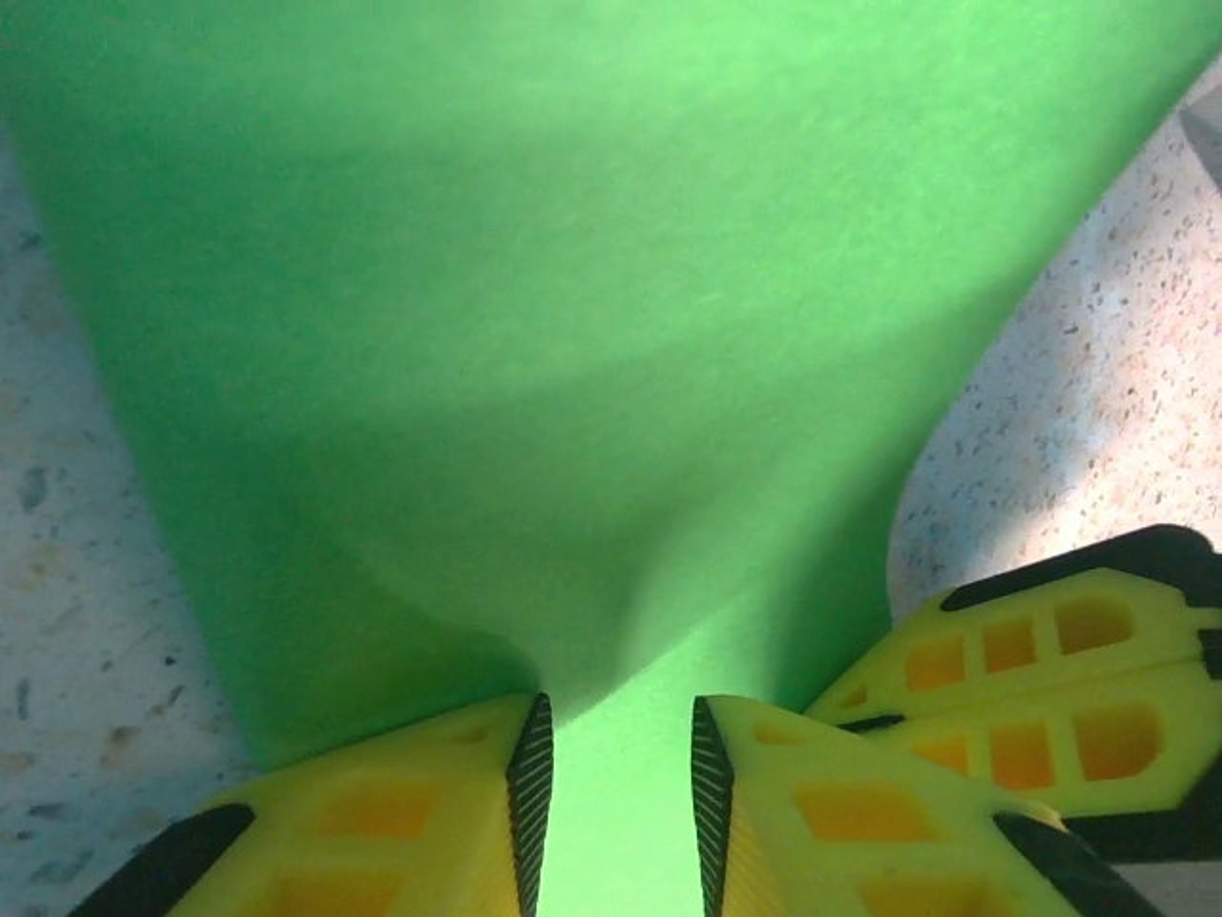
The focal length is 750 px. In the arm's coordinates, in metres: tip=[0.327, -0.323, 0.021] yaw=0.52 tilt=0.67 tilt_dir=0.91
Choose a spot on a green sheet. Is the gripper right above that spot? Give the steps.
Green sheet: at (537, 333)
Spot straight below the gripper: (591, 706)
Error right in the image: about -0.009 m
Error up in the image: about 0.050 m
Image right, in the arm's axes = (cos(yaw), sin(yaw)) = (cos(0.52), sin(0.52)) = (0.868, 0.497)
Image up, in the arm's axes = (-sin(yaw), cos(yaw)) = (-0.497, 0.868)
Move = error right * image right + error up * image up = -0.009 * (0.868, 0.497) + 0.050 * (-0.497, 0.868) = (-0.033, 0.039) m
New position = tip + move = (0.327, -0.323) + (-0.033, 0.039) = (0.294, -0.284) m
Length of the move = sqrt((-0.033)^2 + 0.039^2) = 0.051 m
Lined up (within 0.02 m)? 0.051 >= 0.02, so no
